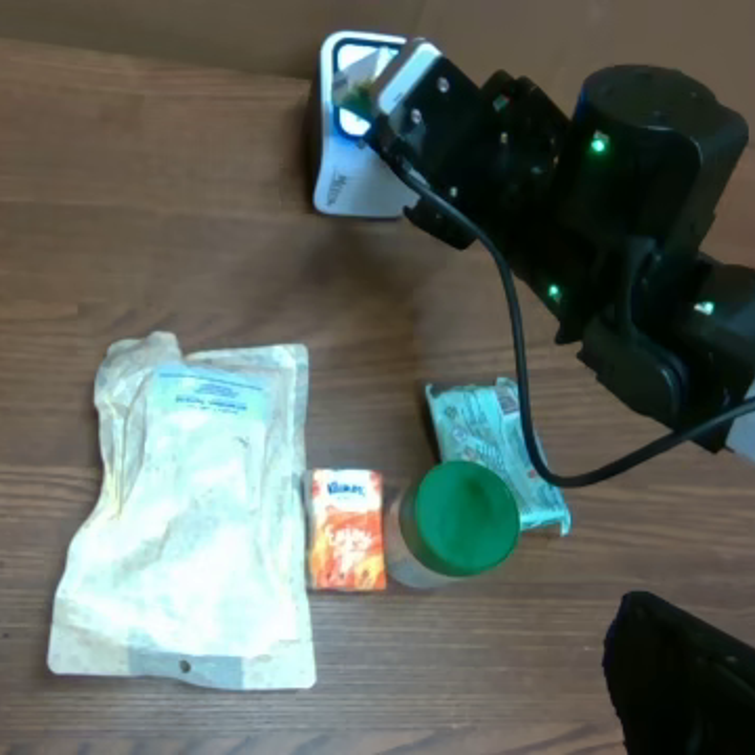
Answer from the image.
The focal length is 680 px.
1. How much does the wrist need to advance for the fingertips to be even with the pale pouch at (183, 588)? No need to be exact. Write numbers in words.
Nine inches
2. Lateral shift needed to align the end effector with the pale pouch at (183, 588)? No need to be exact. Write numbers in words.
Left: two inches
